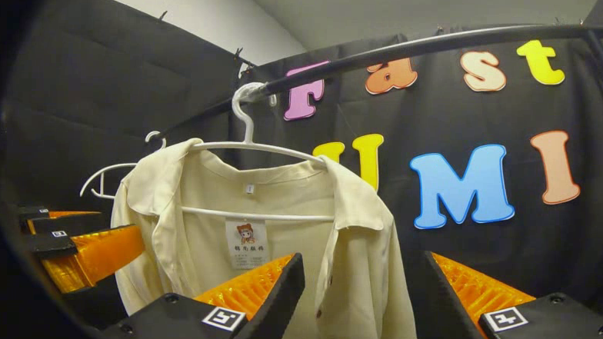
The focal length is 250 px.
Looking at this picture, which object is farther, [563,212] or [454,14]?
[454,14]

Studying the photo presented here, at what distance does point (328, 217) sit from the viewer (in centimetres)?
30.2

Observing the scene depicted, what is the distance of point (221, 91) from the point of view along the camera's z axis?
51.75 inches

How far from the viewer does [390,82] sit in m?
0.897

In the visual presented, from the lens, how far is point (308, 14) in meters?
2.390

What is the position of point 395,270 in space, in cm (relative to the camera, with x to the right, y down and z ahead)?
(12.2, 16.6, 30.1)

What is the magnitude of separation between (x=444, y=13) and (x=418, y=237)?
277.2 centimetres

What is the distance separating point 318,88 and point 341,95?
142mm

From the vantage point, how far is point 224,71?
1349 mm

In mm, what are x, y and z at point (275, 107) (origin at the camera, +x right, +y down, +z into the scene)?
(-138, -345, 1191)

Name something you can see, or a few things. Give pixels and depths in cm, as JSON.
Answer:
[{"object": "rail", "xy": [449, 43], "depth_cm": 16.2}]

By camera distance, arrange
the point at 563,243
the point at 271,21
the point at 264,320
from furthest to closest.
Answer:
1. the point at 271,21
2. the point at 563,243
3. the point at 264,320

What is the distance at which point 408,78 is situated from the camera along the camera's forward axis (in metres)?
0.855

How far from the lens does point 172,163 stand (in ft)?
0.883

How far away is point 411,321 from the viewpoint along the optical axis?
292 millimetres

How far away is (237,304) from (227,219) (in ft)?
0.712

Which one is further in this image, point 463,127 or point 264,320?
point 463,127

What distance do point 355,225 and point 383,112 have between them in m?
0.734
